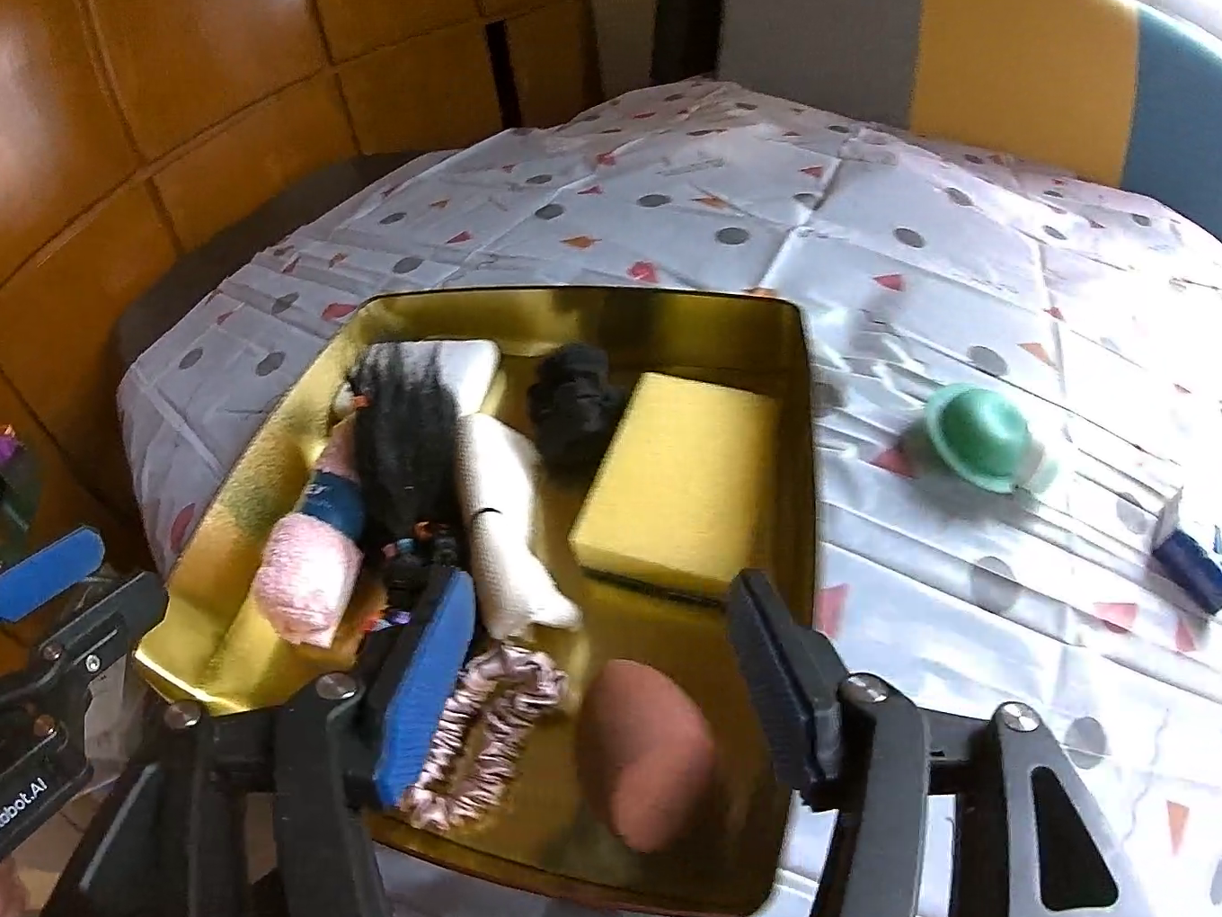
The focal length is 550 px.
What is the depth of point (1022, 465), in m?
0.223
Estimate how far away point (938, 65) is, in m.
0.610
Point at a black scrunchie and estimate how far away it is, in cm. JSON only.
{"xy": [574, 411], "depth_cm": 25.7}
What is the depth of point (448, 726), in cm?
18.8
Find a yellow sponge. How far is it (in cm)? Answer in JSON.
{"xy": [679, 493], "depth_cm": 22.6}
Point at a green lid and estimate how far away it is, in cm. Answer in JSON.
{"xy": [978, 431], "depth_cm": 23.2}
